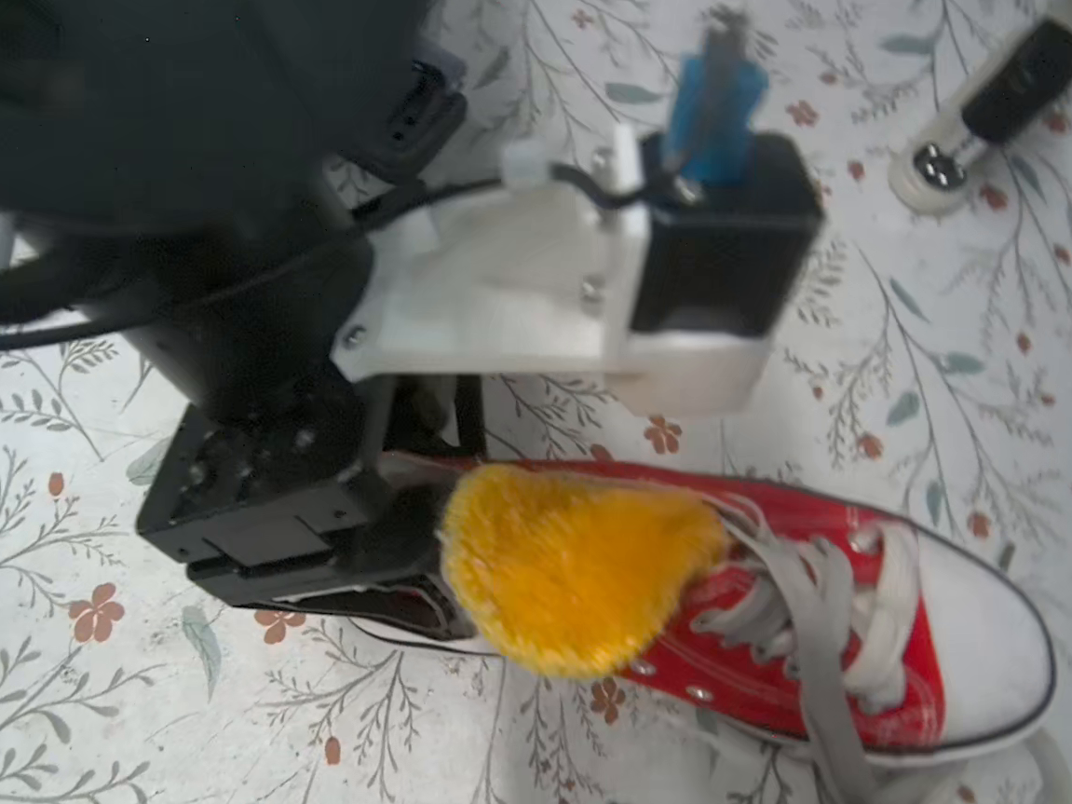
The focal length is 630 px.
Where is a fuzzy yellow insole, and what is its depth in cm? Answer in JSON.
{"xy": [574, 569], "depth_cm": 13.7}
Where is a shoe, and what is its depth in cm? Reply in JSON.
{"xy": [834, 637], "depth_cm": 18.3}
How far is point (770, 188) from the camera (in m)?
0.114
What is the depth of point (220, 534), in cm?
14.1
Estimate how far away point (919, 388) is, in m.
0.286
